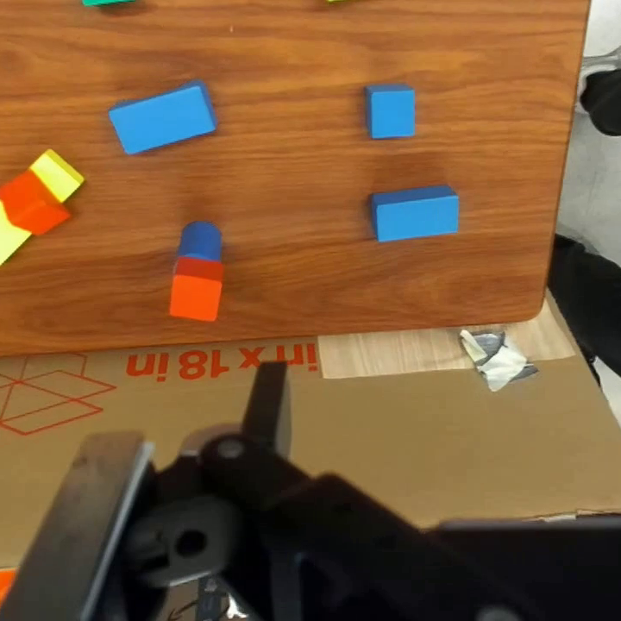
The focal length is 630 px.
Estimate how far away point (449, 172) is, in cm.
45.9
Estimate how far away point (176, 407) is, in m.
0.47
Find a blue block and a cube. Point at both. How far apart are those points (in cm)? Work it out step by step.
Blue block: at (154, 122), depth: about 39.3 cm
Cube: at (392, 100), depth: about 40.4 cm
Gap in the image plane: about 14.9 cm
Depth gap = 40.4 - 39.3 = 1.1 cm
Straight-line distance = sqrt(gap in the image plane^2 + depth gap^2) = sqrt(14.9^2 + 1.1^2) = 14.9 cm
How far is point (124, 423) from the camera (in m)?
0.46
